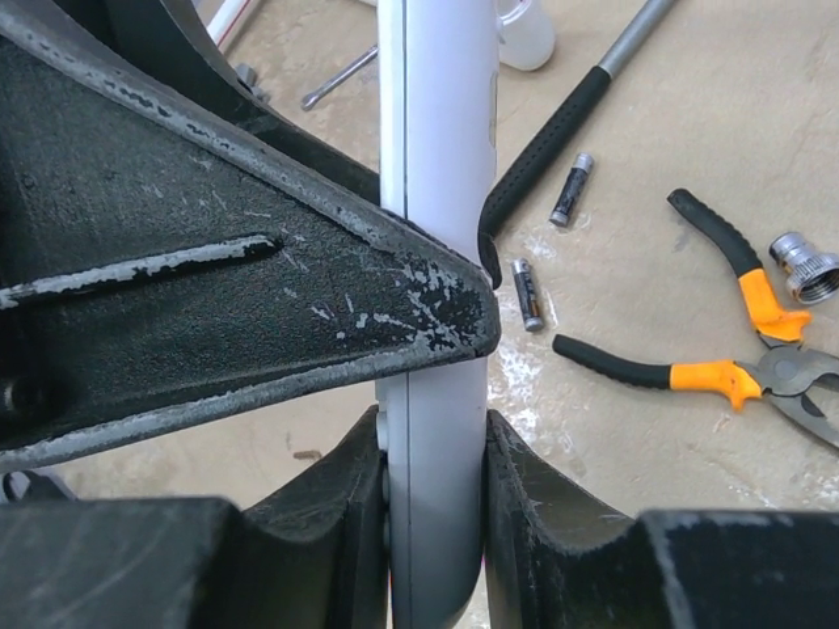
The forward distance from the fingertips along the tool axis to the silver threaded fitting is nine centimetres.
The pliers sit twenty-five centimetres from the camera.
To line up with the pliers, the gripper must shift right.
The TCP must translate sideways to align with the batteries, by five centimetres right.
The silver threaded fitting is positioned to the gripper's right.
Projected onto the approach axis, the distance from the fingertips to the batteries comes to fourteen centimetres.
